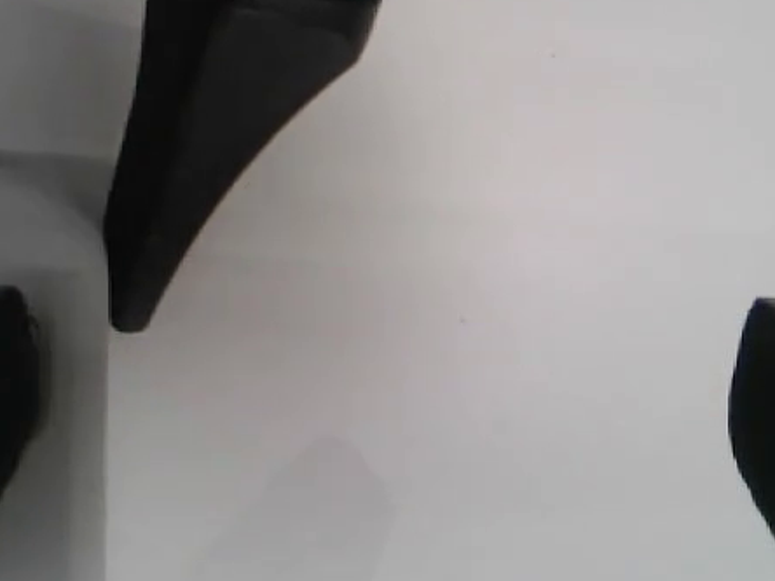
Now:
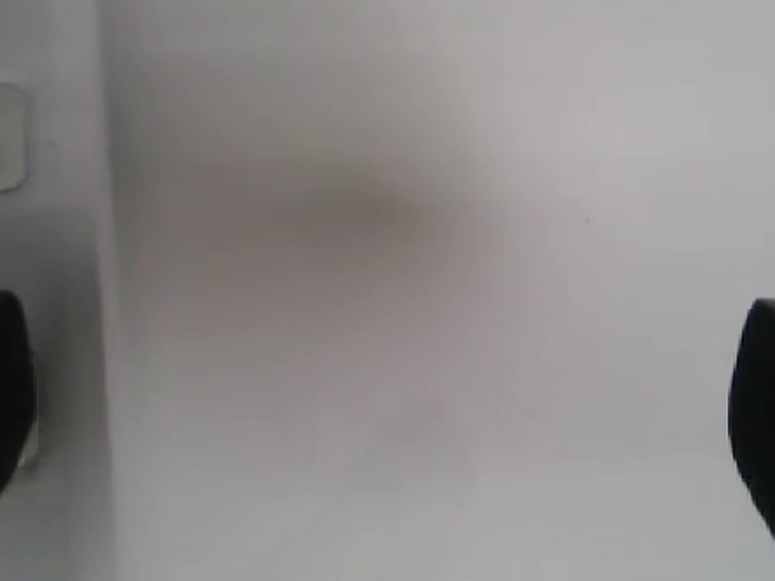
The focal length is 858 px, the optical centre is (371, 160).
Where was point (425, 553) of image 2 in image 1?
out of view
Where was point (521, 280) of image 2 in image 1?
out of view
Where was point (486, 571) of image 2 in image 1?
out of view
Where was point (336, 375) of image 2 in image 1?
out of view
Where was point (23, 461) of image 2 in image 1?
on the gripper
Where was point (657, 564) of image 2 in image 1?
out of view
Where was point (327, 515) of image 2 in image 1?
out of view
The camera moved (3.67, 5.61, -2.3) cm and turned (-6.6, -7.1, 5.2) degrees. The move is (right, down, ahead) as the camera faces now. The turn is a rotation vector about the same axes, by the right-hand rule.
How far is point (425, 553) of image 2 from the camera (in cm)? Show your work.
Same point in image 1: out of view, so can't triangulate
Depth by eye ≈ 16.5 cm
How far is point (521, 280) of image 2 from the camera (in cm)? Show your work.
Same point in image 1: out of view, so can't triangulate
Depth by eye ≈ 18.0 cm
